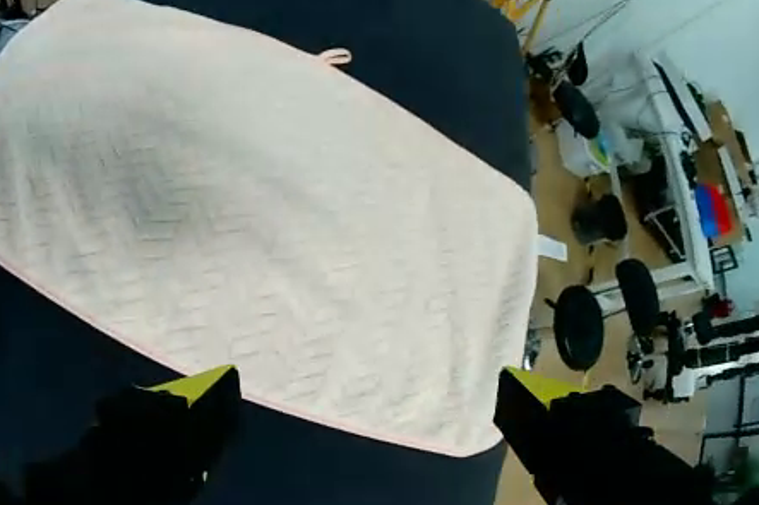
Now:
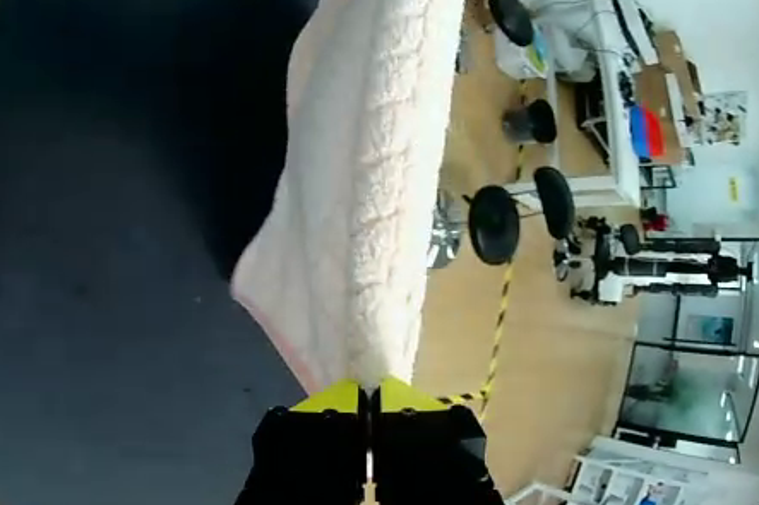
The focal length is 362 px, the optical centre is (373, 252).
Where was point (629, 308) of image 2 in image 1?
[698, 403]
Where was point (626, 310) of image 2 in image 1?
[695, 405]
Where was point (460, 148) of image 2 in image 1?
hidden
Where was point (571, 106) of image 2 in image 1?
[632, 202]
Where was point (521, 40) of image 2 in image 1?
[587, 131]
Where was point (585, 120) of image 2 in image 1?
[647, 214]
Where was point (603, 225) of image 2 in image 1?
[674, 318]
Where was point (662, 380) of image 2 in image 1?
[729, 470]
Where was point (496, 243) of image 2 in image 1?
[582, 345]
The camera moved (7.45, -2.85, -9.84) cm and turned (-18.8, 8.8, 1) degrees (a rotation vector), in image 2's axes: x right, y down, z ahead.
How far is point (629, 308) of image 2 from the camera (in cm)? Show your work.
Match in image 1: (698, 403)
Lens distortion: too large to triangulate
Depth by eye ≈ 306.0 cm
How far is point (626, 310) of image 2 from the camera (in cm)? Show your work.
Match in image 1: (695, 405)
Lens distortion: too large to triangulate
Depth by eye ≈ 298.0 cm
